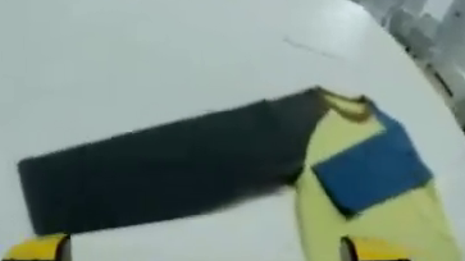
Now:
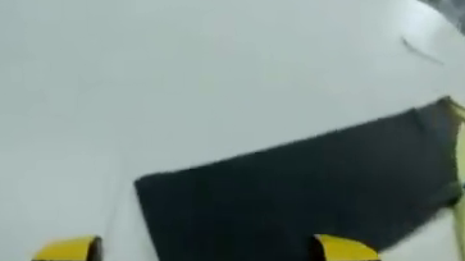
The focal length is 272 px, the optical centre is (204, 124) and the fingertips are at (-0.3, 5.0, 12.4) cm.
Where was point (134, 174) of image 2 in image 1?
[21, 161]
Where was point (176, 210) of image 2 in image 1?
[49, 188]
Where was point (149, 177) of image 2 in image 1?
[27, 160]
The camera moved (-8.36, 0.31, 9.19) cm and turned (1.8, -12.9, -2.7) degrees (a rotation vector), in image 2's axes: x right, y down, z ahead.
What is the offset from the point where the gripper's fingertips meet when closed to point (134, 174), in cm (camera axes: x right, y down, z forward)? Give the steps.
In image 1: (21, 161)
Lens distortion: too large to triangulate
Depth ≈ 17.6 cm
Right of the camera ≈ -4.7 cm
Down from the camera ≈ 3.3 cm
From the fingertips = (right, down, depth) - fingertips = (-4.7, 3.3, 17.6) - (-0.3, 5.0, 12.4) = (-4.4, -1.7, 5.2) cm
Between the fingers? no
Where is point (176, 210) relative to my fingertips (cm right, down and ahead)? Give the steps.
In image 1: (49, 188)
Lens distortion: too large to triangulate
Depth ≈ 16.2 cm
Right of the camera ≈ -1.7 cm
Down from the camera ≈ 5.3 cm
From the fingertips = (right, down, depth) - fingertips = (-1.7, 5.3, 16.2) - (-0.3, 5.0, 12.4) = (-1.4, 0.3, 3.8) cm
Between the fingers? no
